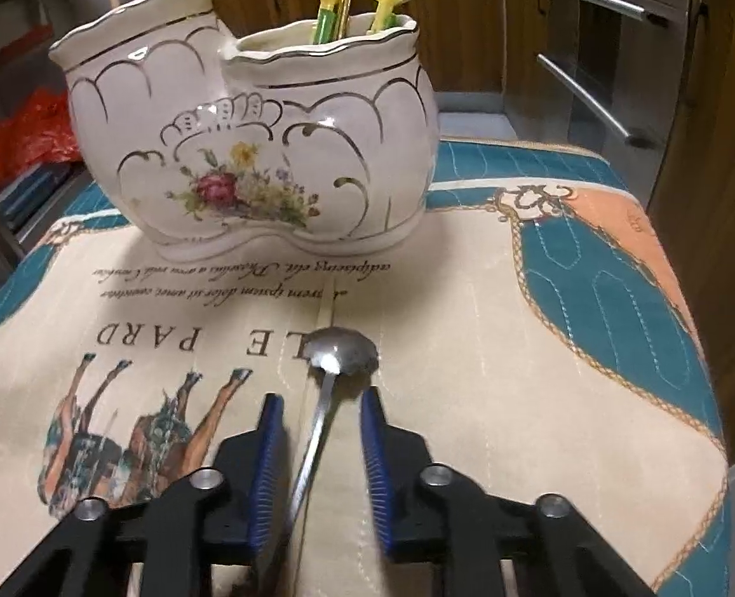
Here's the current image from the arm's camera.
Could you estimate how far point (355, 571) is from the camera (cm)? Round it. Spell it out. nine centimetres
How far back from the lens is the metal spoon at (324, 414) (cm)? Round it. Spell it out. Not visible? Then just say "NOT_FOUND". thirteen centimetres
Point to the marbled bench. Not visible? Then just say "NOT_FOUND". NOT_FOUND
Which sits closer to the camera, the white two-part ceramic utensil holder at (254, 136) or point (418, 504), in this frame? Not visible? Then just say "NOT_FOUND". point (418, 504)
